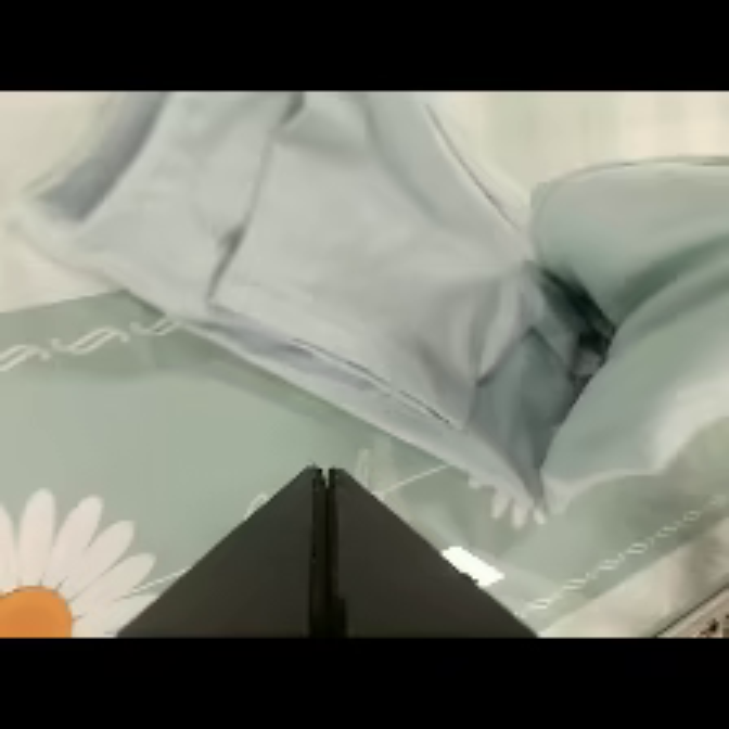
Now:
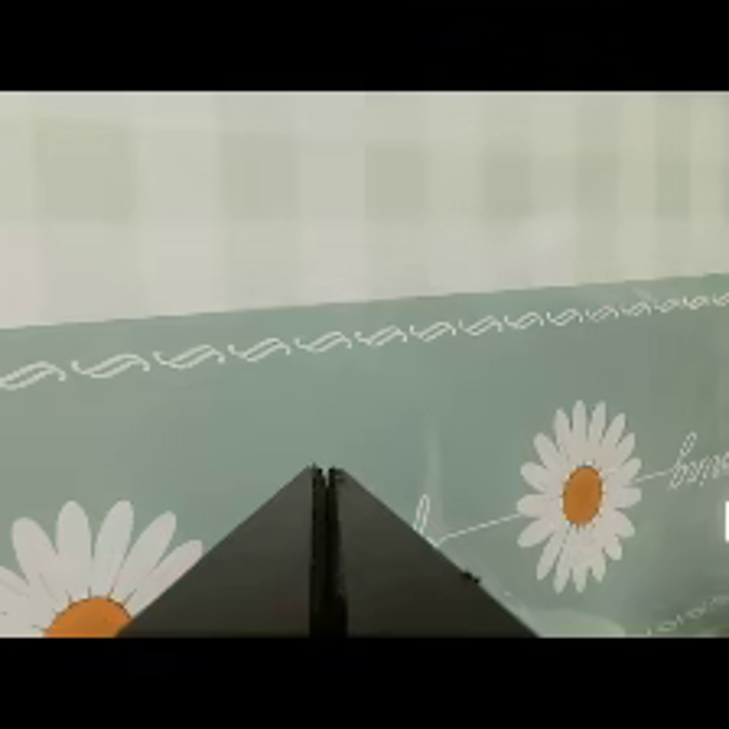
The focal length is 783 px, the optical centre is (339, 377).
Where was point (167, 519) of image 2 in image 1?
[95, 505]
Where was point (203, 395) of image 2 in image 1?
[114, 377]
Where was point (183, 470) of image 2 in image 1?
[103, 453]
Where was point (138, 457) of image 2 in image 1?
[53, 446]
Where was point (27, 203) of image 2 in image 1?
out of view
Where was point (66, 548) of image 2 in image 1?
out of view
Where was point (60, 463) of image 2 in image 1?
out of view
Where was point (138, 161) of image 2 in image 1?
out of view
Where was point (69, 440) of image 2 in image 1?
out of view
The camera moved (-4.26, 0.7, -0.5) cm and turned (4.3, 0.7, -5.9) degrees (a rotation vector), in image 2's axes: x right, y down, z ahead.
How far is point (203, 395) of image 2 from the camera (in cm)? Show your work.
In image 1: (114, 377)
Lens distortion: small
Corrected for the turn = (114, 377) rotated by (-4.3, -0.7, 5.9) degrees = (101, 412)
Parallax in x = 101 - 203 = -102 px
Pixels from centre = 101 - 339 = -238 px
Depth = (focal length × move right - pixels from centre × move ahead) / parallax = (783 × (-4.26) - (-238) × (-0.5)) / (-102) = (-3335.58 - 119) / (-102) = -3454.58 / (-102) = 33.9 cm
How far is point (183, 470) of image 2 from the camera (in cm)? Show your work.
In image 1: (103, 453)
Lens distortion: small
Corrected for the turn = (103, 453) rotated by (-4.3, -0.7, 5.9) degrees = (81, 488)
Parallax in x = 81 - 183 = -102 px
Pixels from centre = 81 - 339 = -258 px
Depth = (focal length × move right - pixels from centre × move ahead) / parallax = (783 × (-4.26) - (-258) × (-0.5)) / (-102) = (-3335.58 - 129) / (-102) = -3464.58 / (-102) = 34.0 cm
